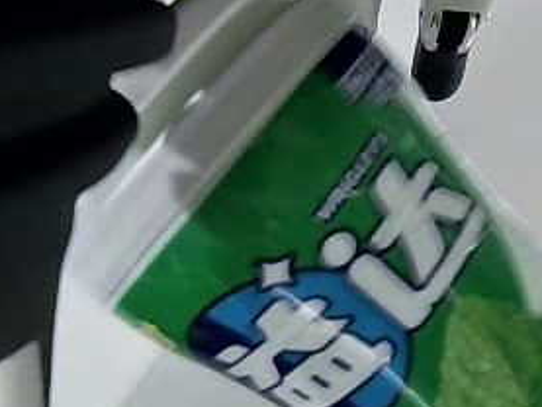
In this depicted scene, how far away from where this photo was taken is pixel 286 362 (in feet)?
0.349

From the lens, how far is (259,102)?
94mm

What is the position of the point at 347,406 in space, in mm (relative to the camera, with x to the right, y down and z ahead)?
(14, 37, 111)

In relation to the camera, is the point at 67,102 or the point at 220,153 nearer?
the point at 67,102

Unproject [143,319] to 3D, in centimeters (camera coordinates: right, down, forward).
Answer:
(-2.1, 1.9, 10.2)

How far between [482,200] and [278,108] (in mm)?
43

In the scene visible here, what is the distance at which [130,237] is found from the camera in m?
0.098

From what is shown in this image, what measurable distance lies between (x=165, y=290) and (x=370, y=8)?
0.257ft

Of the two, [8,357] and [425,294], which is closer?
[8,357]

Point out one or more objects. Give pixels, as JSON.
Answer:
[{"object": "canister", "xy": [425, 343]}]

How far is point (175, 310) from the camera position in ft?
0.332

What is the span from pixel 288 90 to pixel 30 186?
0.049 meters

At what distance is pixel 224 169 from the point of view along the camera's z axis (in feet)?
0.311

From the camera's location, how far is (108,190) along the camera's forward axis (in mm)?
98

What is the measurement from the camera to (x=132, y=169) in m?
0.097

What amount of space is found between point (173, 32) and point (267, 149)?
0.033 metres

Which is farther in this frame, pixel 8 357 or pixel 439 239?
pixel 439 239

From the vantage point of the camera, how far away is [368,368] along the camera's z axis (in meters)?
0.107
